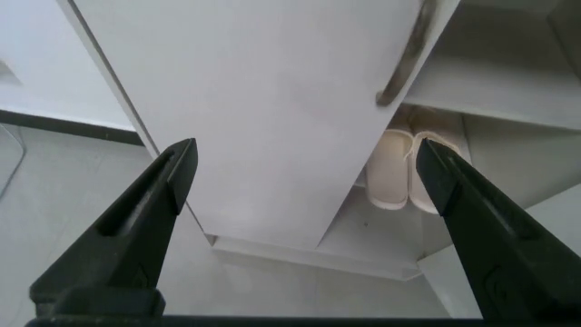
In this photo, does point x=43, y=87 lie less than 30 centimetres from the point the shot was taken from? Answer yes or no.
No

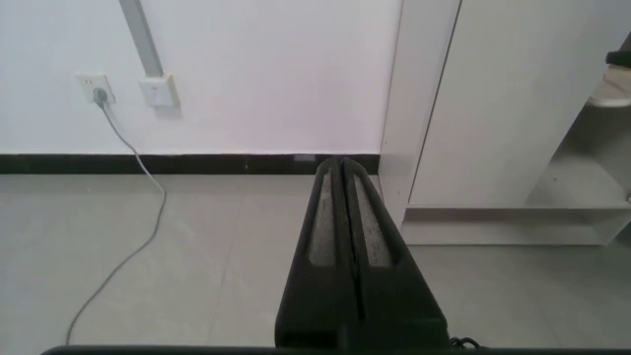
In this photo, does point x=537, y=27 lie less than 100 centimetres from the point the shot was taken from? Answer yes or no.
Yes

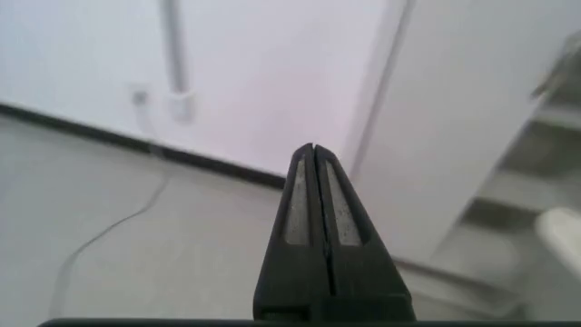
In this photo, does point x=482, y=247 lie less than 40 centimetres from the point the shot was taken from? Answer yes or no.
No

